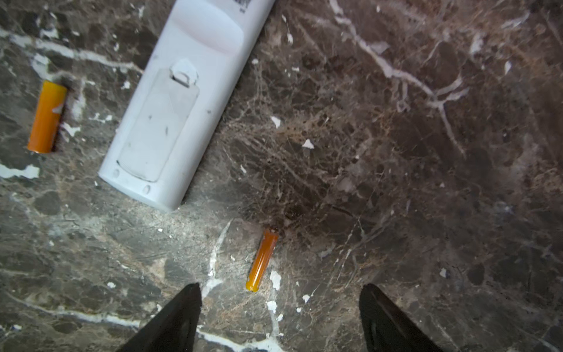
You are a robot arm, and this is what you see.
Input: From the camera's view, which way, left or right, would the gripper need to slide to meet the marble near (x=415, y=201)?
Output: right
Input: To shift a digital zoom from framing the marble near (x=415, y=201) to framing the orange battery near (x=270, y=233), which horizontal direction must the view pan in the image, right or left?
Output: left
